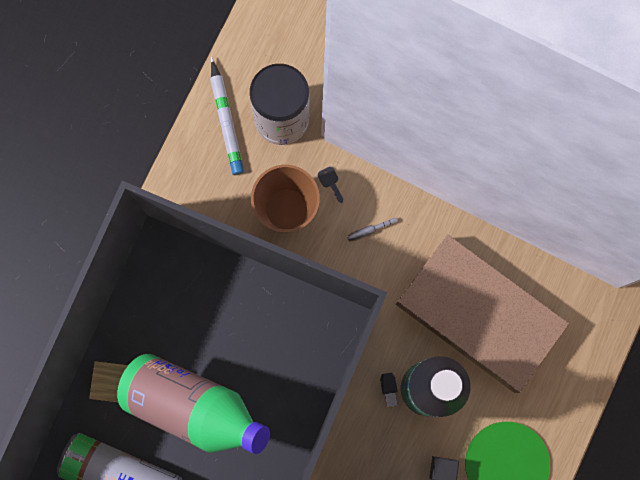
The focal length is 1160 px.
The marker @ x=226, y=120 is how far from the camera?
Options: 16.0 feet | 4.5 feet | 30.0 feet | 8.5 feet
4.5 feet
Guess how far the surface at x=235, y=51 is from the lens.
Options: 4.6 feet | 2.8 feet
4.6 feet
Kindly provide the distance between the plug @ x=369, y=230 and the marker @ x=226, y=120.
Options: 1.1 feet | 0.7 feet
0.7 feet
